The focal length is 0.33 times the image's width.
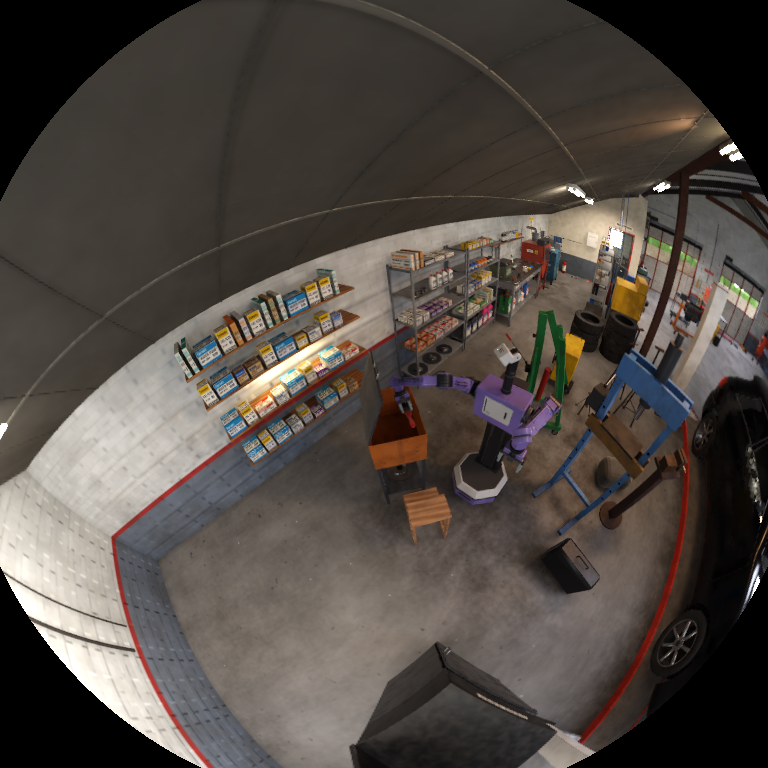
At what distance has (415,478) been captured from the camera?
2.224 m

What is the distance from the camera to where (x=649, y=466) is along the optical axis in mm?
1811

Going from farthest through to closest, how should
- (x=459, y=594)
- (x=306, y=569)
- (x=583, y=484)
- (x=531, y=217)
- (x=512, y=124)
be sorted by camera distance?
(x=531, y=217)
(x=583, y=484)
(x=306, y=569)
(x=459, y=594)
(x=512, y=124)

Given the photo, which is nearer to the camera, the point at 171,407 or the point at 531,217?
the point at 171,407

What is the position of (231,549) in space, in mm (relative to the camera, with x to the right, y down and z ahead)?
(-1581, 1716, 1937)

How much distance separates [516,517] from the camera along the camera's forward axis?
76.41 inches

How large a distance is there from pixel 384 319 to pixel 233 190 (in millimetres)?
2410

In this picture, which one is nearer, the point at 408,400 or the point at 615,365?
the point at 408,400

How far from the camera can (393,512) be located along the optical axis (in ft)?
7.208

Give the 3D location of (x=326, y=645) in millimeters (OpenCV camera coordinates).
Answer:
(-468, 2129, 1267)

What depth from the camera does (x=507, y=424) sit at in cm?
143.5

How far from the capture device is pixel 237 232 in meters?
0.814

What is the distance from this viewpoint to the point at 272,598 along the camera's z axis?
1.583 meters

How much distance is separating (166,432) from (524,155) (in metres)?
3.329

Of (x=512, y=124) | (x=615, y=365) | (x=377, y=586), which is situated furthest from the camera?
(x=615, y=365)

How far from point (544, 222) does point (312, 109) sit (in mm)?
8665

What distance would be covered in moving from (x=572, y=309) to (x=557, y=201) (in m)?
2.505

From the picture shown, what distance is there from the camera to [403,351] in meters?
3.409

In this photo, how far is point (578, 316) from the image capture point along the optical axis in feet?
11.078

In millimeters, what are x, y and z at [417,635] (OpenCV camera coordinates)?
(263, 1972, 1306)

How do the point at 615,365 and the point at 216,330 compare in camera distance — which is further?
the point at 615,365

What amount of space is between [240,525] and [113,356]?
6.876 ft

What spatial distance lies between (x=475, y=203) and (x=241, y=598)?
4.633 m
